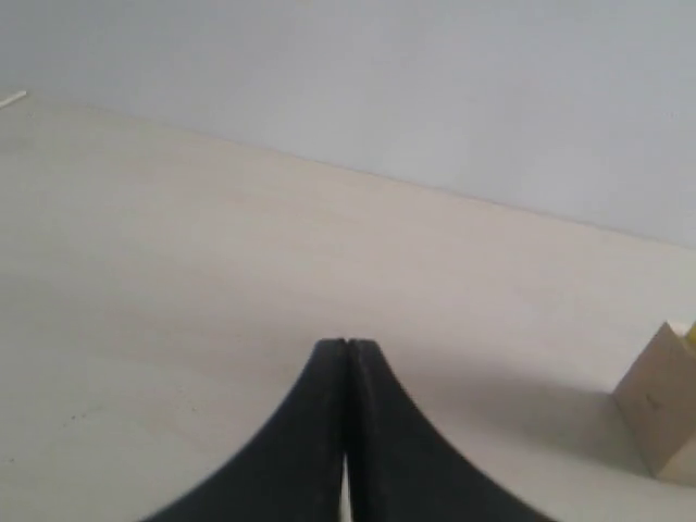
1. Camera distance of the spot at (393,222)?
60.7 cm from the camera.
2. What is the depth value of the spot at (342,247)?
Its depth is about 53.6 cm.
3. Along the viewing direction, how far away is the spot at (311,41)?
Its depth is about 61.9 cm.
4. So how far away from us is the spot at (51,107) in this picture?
That's 65.5 cm.
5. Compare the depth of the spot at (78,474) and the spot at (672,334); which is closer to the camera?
Closer: the spot at (78,474)
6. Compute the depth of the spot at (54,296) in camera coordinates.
Depth: 38.9 cm.
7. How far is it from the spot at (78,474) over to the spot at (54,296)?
Roughly 15.0 cm in a straight line.
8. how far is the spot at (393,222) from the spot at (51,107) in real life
Best guess: 43.6 cm.
